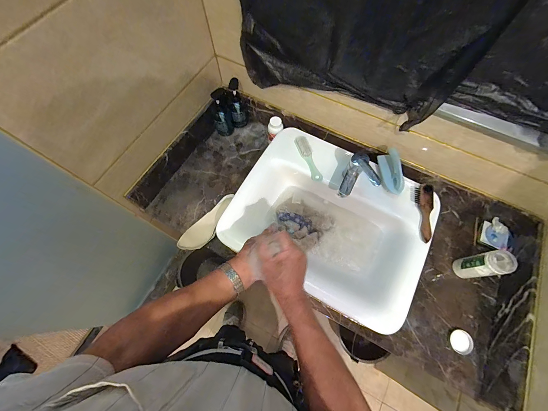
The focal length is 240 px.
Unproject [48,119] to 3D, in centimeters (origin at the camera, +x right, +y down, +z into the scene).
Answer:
(-44.8, -17.0, 48.2)

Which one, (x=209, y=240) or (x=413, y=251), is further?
(x=209, y=240)

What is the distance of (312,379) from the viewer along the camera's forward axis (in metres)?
0.36

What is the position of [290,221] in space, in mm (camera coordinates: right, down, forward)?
(53, 51, 764)

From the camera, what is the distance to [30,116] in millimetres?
455

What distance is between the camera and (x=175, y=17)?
62.3 centimetres

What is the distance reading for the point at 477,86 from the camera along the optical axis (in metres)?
0.48

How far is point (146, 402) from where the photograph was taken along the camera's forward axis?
0.736 ft

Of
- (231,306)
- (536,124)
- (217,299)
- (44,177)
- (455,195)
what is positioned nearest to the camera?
(217,299)

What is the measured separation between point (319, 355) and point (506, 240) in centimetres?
73.6

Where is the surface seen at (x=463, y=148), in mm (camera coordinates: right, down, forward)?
(506, -152, 646)

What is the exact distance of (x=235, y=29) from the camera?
707 millimetres

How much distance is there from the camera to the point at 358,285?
25.95 inches

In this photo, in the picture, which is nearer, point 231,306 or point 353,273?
point 353,273

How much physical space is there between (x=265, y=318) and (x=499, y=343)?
0.96 meters

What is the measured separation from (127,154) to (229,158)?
0.32 meters

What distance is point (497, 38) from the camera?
40.7 centimetres

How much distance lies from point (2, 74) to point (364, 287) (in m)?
0.85

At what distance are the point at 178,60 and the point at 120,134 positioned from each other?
0.26 meters

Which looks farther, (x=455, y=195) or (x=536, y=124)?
(x=455, y=195)

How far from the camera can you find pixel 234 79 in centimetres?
80.7

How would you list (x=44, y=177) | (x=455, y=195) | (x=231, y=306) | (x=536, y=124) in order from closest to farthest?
(x=536, y=124)
(x=44, y=177)
(x=455, y=195)
(x=231, y=306)

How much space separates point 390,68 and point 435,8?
110 millimetres
